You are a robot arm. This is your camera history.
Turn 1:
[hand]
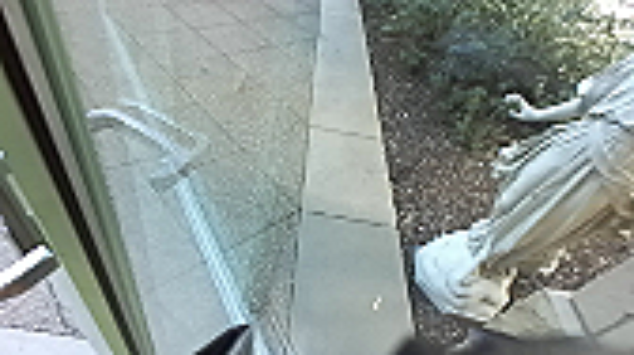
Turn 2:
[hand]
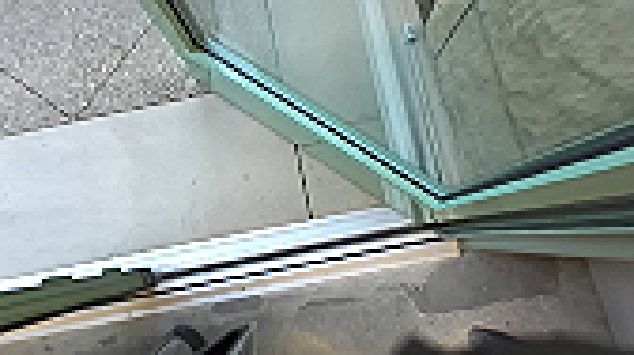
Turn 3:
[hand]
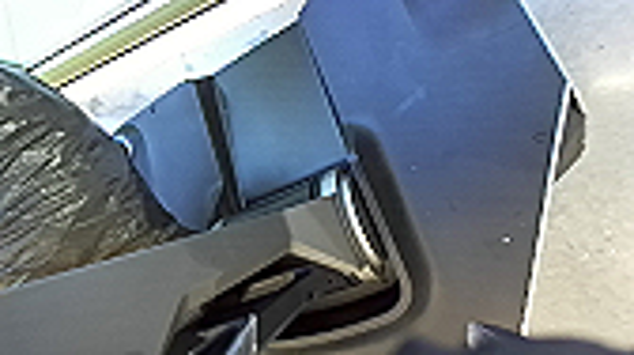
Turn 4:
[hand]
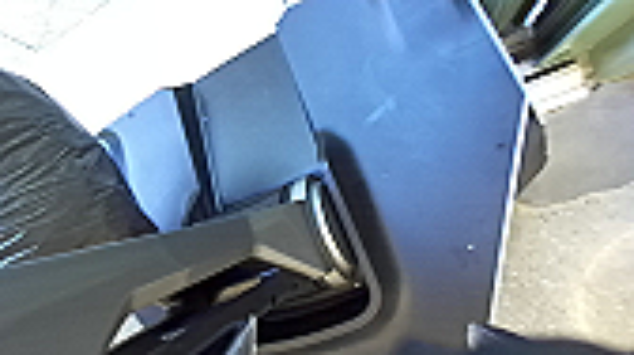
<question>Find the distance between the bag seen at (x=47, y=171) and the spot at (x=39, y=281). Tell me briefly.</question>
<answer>Somewhere around 21 centimetres.</answer>
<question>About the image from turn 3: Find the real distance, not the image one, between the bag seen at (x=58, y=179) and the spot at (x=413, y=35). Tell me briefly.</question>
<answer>About 38 centimetres, straight-line.</answer>
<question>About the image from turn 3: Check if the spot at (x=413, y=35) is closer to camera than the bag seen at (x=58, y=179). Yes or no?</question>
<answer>no</answer>
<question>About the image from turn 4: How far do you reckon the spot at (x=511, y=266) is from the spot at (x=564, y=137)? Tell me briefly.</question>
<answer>~25 centimetres</answer>
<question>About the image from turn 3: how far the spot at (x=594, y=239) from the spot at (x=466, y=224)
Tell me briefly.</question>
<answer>Roughly 39 centimetres in a straight line.</answer>
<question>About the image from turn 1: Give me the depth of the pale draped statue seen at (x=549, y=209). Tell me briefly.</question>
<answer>It's 101 centimetres away.</answer>
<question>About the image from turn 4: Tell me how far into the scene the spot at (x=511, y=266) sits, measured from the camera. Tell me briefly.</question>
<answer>I'd say 62 centimetres.</answer>
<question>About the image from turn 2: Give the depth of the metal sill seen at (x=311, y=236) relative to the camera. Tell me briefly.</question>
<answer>99 centimetres.</answer>
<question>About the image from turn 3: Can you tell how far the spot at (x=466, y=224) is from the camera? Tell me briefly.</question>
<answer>35 centimetres.</answer>
